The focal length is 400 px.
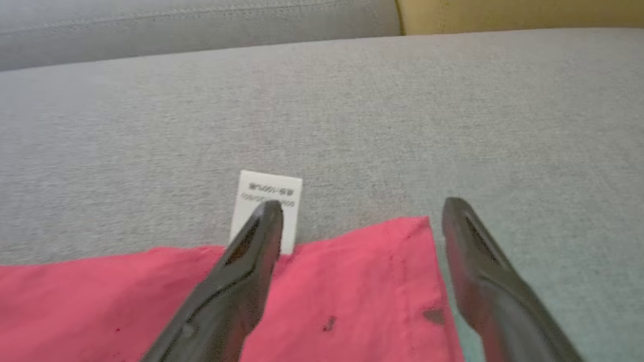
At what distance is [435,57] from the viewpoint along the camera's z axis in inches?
10.80

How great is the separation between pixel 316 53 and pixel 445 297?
21.0 cm

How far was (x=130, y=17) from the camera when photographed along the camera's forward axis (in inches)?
16.85

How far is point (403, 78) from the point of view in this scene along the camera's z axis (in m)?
0.255

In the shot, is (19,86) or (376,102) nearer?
(376,102)

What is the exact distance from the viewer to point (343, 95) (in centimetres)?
24.5

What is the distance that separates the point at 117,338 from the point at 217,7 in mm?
368

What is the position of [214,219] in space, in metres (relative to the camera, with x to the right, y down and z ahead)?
(-0.048, 0.017, 0.186)

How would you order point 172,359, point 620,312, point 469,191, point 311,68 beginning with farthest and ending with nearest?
point 311,68
point 469,191
point 620,312
point 172,359

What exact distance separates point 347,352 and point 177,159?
0.440ft

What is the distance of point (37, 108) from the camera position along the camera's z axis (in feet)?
0.874

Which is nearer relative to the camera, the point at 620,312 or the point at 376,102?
the point at 620,312

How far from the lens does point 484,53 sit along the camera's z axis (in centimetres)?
27.6

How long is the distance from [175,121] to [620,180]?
0.240m

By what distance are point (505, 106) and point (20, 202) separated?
0.855ft

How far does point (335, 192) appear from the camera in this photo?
0.625 ft

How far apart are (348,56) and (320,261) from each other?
0.176 meters

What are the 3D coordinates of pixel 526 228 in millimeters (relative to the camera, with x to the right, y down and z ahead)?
(90, 21, 170)

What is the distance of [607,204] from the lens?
0.175 metres

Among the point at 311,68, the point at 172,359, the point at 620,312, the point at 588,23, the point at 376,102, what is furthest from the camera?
the point at 588,23

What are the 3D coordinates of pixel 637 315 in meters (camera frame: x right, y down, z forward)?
(0.121, 0.052, 0.143)

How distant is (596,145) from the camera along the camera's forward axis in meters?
0.200
